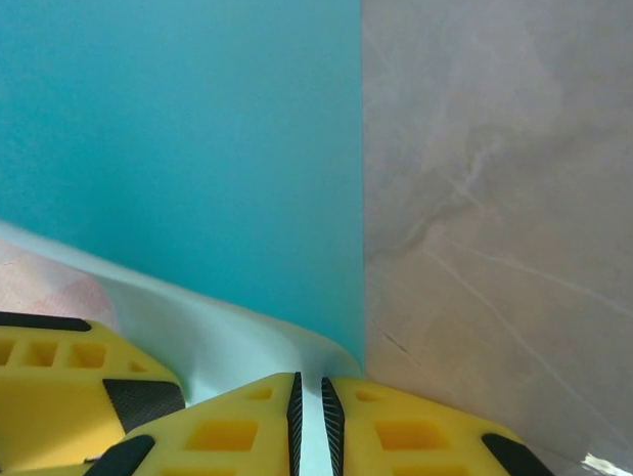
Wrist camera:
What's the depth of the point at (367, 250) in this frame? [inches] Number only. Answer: 3
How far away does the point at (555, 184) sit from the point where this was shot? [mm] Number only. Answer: 49
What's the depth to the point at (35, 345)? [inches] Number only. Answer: 4
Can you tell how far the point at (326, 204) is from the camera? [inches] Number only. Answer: 3
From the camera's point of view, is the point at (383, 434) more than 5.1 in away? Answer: no
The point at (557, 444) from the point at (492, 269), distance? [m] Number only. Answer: 0.03
